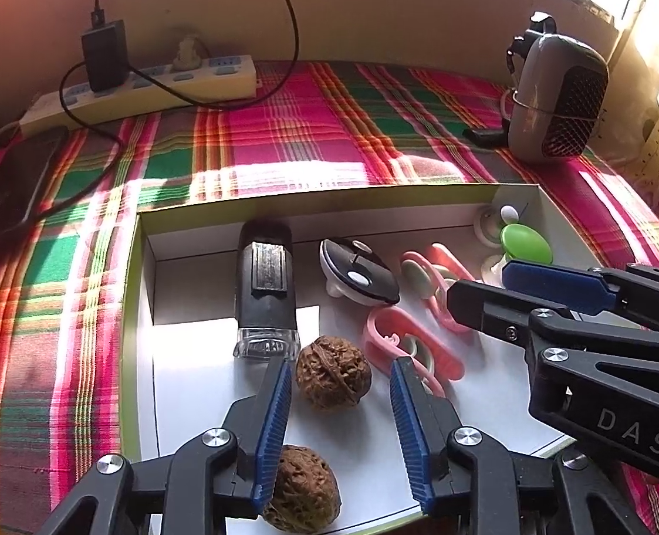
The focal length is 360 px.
The depth of the surface at (423, 190) is 19.1 centimetres.
The surface at (209, 14) is at a depth of 33.6 centimetres.
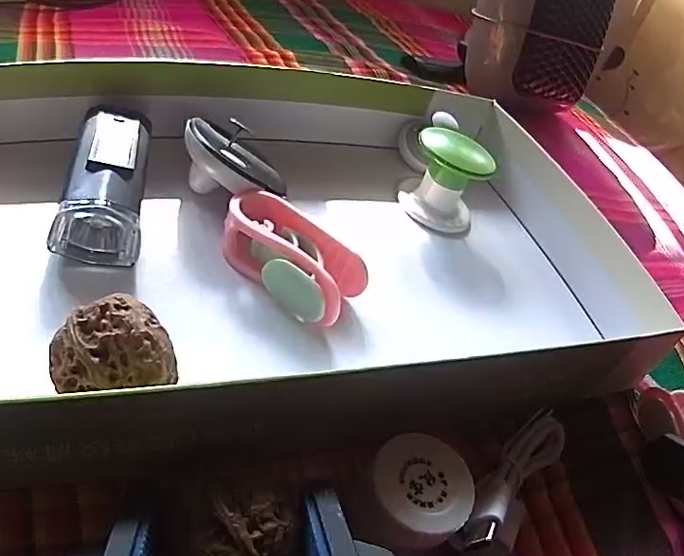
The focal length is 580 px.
The depth of the surface at (434, 497) is 12.5 centimetres.
The surface at (424, 425) is at a depth of 15.3 centimetres.
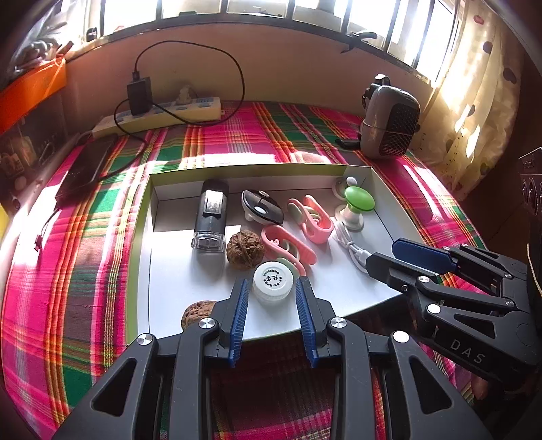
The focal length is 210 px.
The depth of the surface at (95, 195) is 18.5 centimetres.
The surface at (209, 185) is at a depth of 18.1 centimetres.
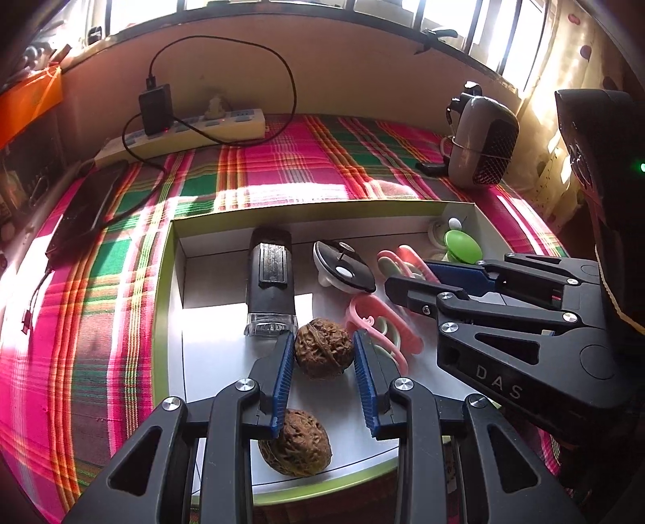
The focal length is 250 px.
The depth of the surface at (127, 220) is 17.2 centimetres.
The surface at (215, 268) is at a depth of 15.1 centimetres.
